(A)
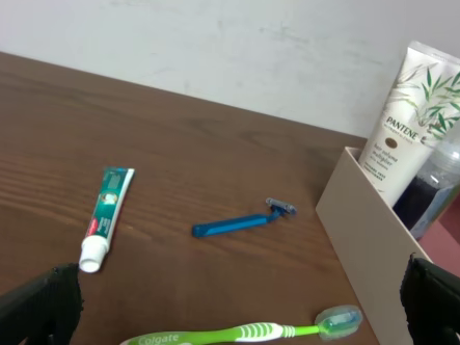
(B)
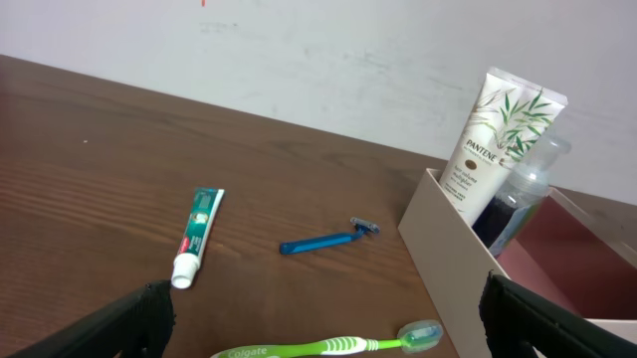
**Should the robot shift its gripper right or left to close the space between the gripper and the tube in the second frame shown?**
right

